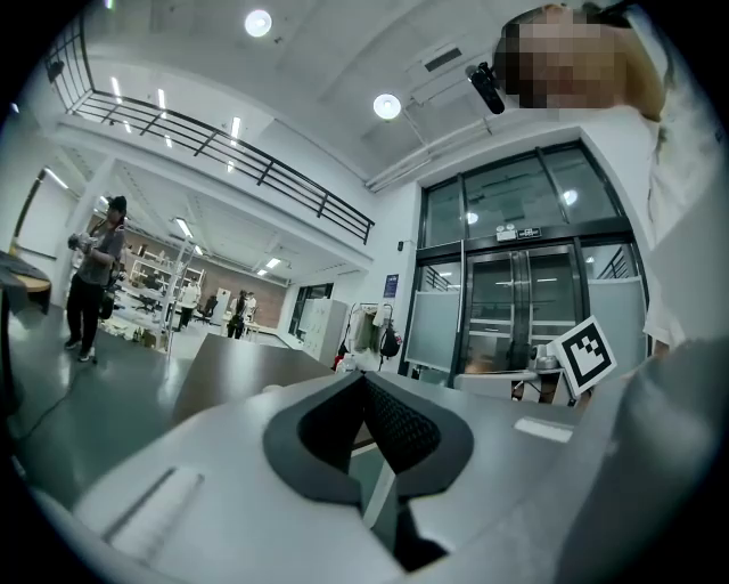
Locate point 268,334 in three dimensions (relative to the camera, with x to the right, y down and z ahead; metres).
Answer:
(-3.897, 1.838, 6.345)

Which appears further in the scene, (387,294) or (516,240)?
(387,294)

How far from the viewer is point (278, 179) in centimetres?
275.7

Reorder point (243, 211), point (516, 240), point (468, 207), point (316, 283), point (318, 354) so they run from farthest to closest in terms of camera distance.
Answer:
point (316, 283) > point (318, 354) > point (468, 207) > point (243, 211) > point (516, 240)

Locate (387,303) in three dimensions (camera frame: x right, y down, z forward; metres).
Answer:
(0.402, 0.248, 2.922)

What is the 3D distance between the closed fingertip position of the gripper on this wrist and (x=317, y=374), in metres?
1.012

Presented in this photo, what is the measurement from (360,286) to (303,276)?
11.236ft

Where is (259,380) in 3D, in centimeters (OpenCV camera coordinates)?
(-47.7, 41.3, 65.8)

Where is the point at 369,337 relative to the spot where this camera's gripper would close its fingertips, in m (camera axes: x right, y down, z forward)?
(0.082, 0.763, 2.780)

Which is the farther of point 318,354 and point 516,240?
point 318,354

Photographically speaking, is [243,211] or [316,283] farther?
[316,283]

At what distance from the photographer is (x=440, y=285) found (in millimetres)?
2981

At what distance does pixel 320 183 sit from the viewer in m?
3.455

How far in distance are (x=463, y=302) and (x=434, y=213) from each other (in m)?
2.272

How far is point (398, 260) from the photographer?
334.1cm

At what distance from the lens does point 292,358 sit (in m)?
1.172

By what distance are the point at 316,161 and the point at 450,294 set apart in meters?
4.059

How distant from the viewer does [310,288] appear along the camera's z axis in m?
6.585

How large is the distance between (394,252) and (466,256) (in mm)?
1392

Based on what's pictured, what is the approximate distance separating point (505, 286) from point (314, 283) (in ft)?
18.326

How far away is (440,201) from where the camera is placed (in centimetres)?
356.8

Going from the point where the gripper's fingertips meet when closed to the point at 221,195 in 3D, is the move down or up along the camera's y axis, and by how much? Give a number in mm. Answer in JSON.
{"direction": "up", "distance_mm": 1499}

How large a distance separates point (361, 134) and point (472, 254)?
3.757 metres

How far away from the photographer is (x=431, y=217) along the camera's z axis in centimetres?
365.3

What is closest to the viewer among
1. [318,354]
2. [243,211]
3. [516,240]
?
[516,240]

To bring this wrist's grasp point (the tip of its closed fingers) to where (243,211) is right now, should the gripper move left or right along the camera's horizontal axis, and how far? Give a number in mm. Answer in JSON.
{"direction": "left", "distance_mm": 1945}

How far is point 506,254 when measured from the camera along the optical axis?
2.148 meters
